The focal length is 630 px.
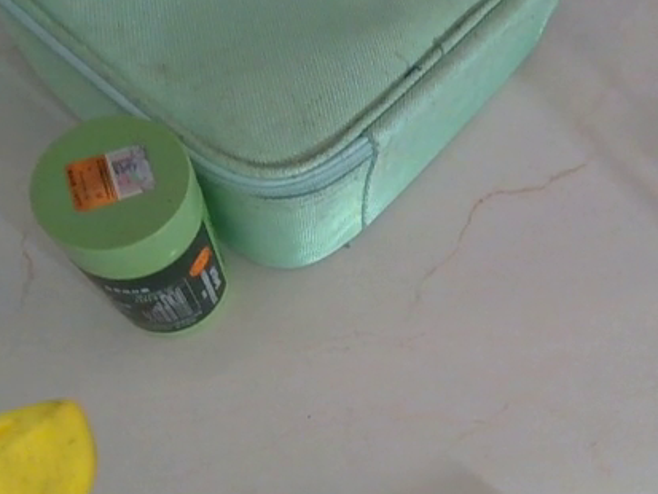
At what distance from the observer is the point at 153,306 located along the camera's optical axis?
9.72 inches

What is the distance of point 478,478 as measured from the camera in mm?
274

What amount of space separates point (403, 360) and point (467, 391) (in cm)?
3.2

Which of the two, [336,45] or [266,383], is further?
[266,383]

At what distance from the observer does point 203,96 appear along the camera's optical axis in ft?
0.770

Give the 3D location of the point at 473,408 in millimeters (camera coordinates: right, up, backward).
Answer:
(66, -73, -284)

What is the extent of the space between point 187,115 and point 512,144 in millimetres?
185

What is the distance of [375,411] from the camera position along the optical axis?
283 millimetres

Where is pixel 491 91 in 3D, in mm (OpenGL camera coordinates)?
(88, 84, -328)

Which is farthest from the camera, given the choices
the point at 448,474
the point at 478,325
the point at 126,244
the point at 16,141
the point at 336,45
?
the point at 16,141

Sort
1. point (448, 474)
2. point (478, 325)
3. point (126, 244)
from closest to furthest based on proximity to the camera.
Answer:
1. point (126, 244)
2. point (448, 474)
3. point (478, 325)

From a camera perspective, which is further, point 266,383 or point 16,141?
point 16,141

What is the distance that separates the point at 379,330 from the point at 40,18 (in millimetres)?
192

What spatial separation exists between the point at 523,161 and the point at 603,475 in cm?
16.0

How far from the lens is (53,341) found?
0.954ft

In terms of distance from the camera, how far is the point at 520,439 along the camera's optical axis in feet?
0.918

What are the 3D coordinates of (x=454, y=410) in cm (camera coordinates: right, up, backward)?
(5.7, -7.3, -28.4)

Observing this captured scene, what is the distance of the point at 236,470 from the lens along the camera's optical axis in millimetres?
274

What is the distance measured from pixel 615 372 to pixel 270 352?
16.4cm

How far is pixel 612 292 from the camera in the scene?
0.306m

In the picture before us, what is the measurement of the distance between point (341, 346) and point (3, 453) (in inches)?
8.56

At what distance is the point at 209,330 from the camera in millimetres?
295

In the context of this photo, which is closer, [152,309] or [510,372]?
[152,309]
